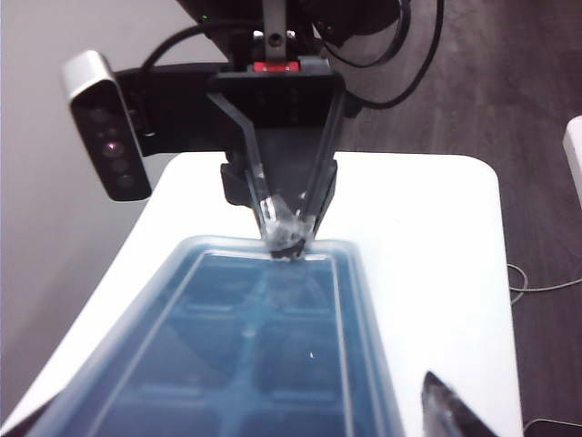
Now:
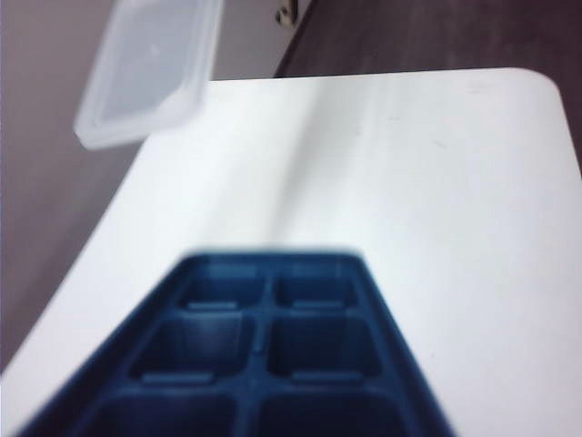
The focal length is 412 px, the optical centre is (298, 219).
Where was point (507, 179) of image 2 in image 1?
[444, 255]
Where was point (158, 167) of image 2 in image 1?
[158, 224]
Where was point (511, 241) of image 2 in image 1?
[440, 309]
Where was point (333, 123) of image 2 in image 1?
hidden
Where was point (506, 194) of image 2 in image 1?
[441, 268]
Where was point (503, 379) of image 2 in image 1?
[419, 424]
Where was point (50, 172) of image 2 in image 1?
[60, 213]
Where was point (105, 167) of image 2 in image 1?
[109, 208]
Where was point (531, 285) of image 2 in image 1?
[451, 347]
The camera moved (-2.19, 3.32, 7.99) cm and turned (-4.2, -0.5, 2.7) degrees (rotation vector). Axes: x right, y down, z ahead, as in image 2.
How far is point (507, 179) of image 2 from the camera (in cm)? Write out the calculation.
Same point in image 1: (444, 255)
Lens distortion: small
Without the rotation = (444, 255) rotated by (4.2, 0.5, -2.7) degrees = (448, 218)
Parallax in x = 448 - 507 = -59 px
Pixels from centre = 448 - 298 = 150 px
Depth = (focal length * move right - pixels from centre * move ahead) / parallax = (412 * (-2.19) - 150 * 7.99) / (-59) = (-902.28 - 1198.5) / (-59) = -2100.78 / (-59) = 35.6 cm
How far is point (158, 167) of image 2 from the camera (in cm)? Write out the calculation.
Same point in image 1: (158, 224)
Lens distortion: small
Without the rotation = (158, 224) rotated by (4.2, 0.5, -2.7) degrees = (162, 200)
Parallax in y = 200 - 167 = 33 px
Pixels from centre = 200 - 219 = -19 px
Depth = (focal length * move down - pixels from centre * move ahead) / parallax = (412 * 3.32 - (-19) * 7.99) / 33 = (1367.84 - (-151.81)) / 33 = 1519.65 / 33 = 46.1 cm
